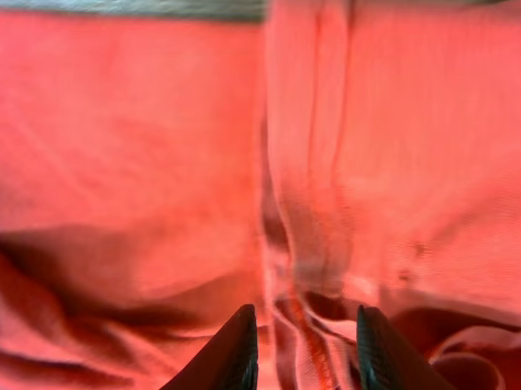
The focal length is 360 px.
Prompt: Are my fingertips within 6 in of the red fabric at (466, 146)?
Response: Yes

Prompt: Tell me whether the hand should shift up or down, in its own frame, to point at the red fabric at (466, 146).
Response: Up

